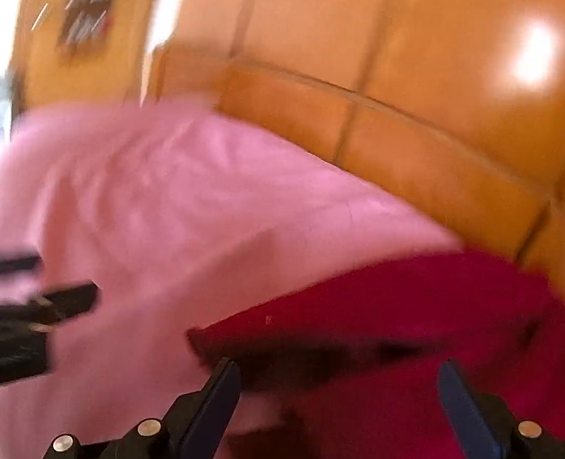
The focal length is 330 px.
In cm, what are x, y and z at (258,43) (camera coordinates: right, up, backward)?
(-7.7, 46.9, -73.5)

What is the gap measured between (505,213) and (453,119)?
192 mm

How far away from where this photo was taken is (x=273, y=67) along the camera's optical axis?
0.728 metres

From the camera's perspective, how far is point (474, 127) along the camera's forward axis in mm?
481

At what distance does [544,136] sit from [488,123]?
10.1cm

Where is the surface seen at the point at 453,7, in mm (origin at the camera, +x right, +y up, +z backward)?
(271, 410, -428)

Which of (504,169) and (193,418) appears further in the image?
(504,169)

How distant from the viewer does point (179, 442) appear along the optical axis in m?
0.065

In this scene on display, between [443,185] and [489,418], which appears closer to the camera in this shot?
[489,418]

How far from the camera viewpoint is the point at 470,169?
50.9cm

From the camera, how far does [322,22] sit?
0.612 m

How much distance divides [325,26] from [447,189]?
431 millimetres

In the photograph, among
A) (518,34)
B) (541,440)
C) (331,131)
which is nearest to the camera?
(541,440)

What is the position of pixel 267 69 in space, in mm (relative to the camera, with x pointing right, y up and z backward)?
(-49, 390, -739)

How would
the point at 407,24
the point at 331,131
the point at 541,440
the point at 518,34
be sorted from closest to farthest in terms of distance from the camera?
the point at 541,440
the point at 518,34
the point at 407,24
the point at 331,131

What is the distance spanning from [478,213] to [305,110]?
16.77 inches

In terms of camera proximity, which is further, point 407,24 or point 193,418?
point 407,24

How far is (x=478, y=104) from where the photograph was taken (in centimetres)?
46.3

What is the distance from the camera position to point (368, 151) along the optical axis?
0.639m

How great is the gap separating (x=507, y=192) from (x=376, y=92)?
1.012ft

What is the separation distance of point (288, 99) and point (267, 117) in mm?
77

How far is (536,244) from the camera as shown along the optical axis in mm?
457

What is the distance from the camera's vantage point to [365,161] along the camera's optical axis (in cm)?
65.0
